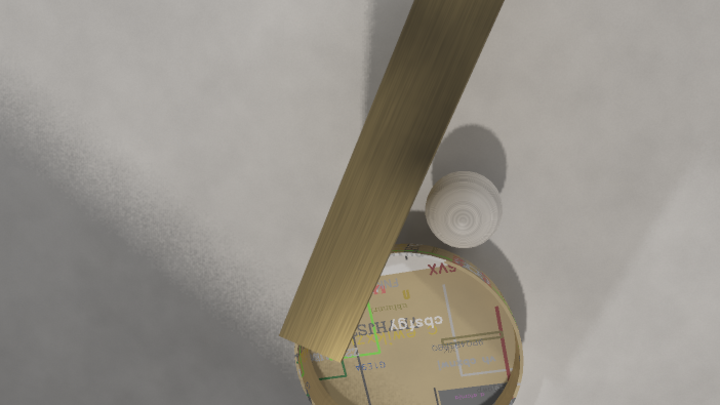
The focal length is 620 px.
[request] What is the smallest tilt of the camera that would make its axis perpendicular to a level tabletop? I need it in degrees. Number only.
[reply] 18
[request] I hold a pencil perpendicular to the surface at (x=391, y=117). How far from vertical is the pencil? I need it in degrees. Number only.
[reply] 0
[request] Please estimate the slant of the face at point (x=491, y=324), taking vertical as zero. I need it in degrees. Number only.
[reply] 90
